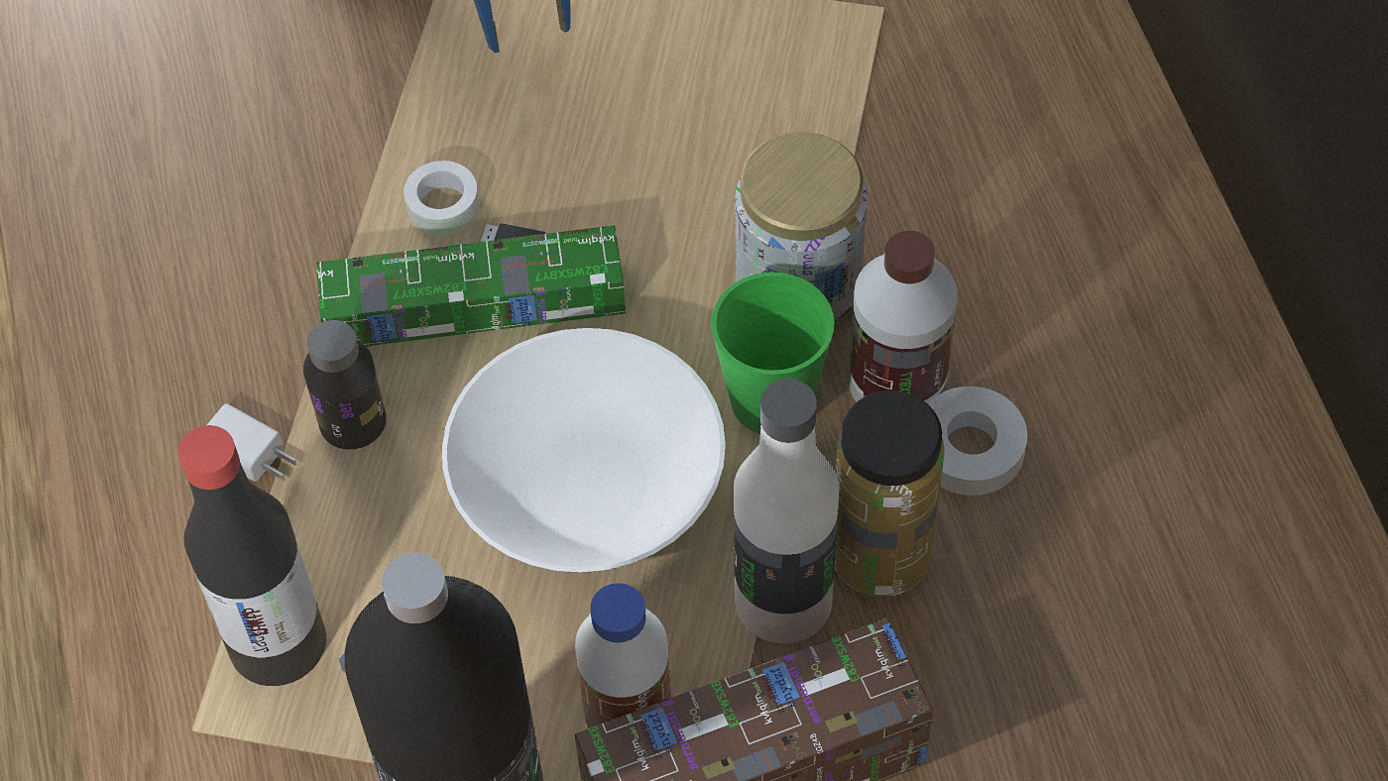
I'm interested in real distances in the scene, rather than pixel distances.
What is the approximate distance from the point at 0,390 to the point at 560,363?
942mm

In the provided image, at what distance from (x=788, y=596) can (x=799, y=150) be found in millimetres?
293

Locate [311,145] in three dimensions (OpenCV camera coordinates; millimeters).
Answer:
(-266, -170, 1704)

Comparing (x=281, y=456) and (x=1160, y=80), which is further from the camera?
(x=1160, y=80)

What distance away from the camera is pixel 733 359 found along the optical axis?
149.4 cm

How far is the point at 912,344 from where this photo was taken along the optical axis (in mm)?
1498

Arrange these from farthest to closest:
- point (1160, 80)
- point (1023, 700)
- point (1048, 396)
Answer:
point (1160, 80)
point (1048, 396)
point (1023, 700)

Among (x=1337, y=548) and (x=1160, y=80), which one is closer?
(x=1337, y=548)

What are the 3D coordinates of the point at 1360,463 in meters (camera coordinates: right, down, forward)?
(0.456, 0.050, 1.676)

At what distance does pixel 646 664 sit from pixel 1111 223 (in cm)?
50.1

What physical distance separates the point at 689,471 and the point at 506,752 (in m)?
0.31

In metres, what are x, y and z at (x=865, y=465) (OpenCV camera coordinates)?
(0.097, 0.042, 1.385)

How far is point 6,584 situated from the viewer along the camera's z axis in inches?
86.86

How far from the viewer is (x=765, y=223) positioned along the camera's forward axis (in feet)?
5.00

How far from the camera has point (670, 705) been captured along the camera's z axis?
4.555 feet

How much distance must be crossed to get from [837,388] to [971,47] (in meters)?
0.30

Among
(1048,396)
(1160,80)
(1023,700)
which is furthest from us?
(1160,80)

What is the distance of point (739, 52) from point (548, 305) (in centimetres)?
26.3

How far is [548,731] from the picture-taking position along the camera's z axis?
4.804 ft

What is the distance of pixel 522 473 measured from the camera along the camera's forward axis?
5.097 ft

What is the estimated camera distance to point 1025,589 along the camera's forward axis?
1.51 metres

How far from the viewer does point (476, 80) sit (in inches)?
68.08
